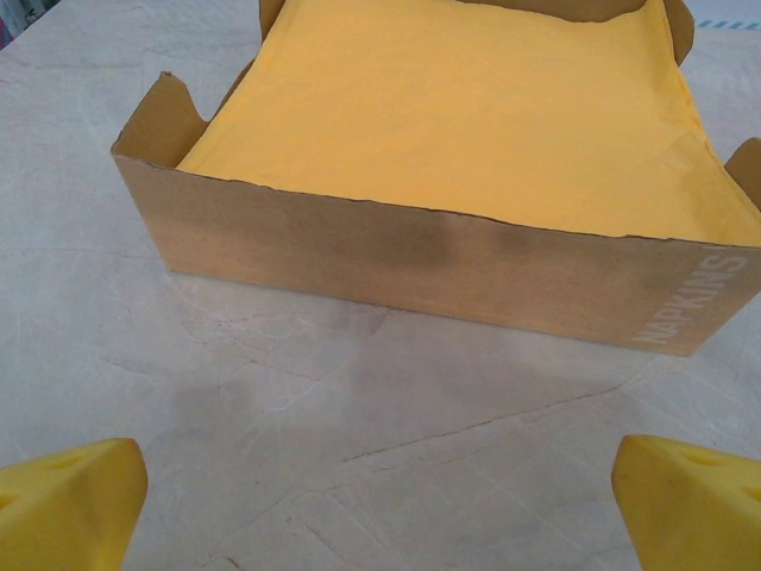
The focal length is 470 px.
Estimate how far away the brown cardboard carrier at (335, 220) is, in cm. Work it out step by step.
Real size ~ 20.5 cm
Edges: (111, 154), (713, 332)
Size in pixels = sqrt((713 - 111)**2 + (332 - 154)**2) = 628 px
Distance = focal length * real size / size in pixels = 470 * 20.5 / 628 = 15.3 cm
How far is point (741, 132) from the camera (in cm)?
26.2
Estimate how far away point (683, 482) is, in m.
0.074
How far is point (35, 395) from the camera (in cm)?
15.5
